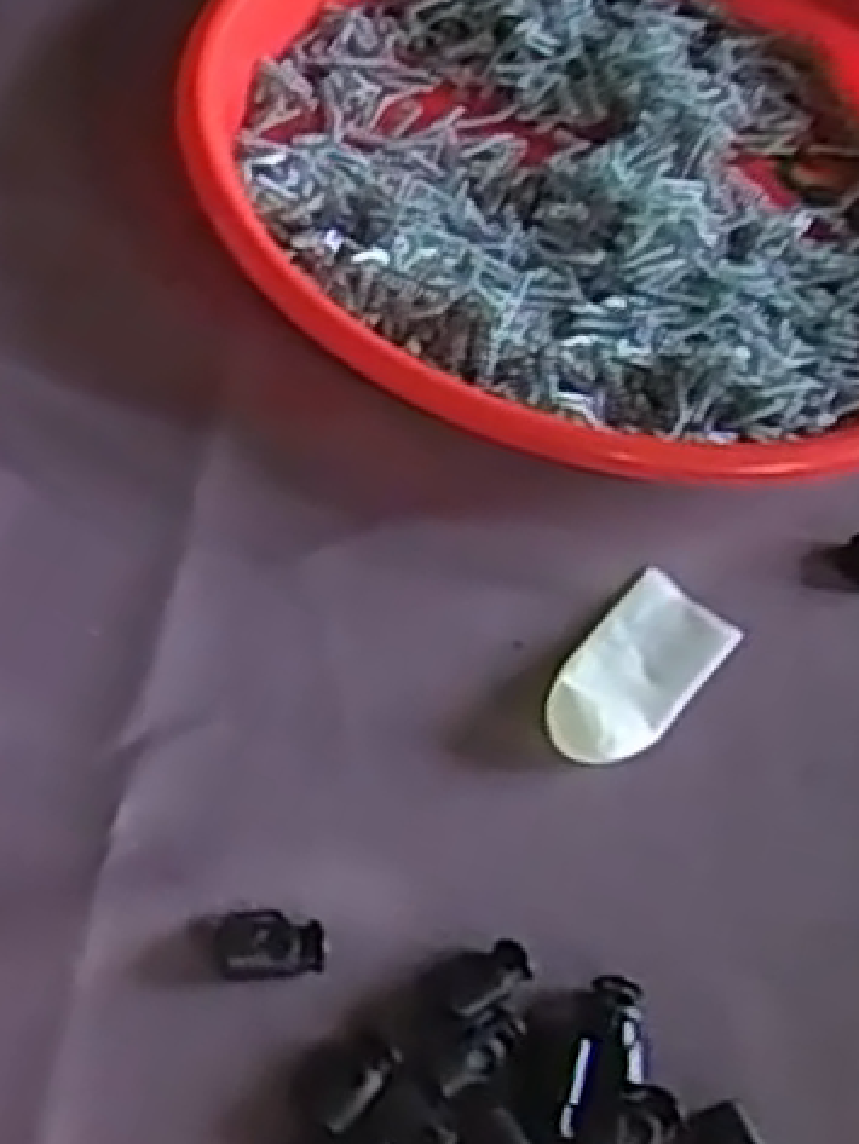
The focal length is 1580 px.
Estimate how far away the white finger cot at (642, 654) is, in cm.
35.3
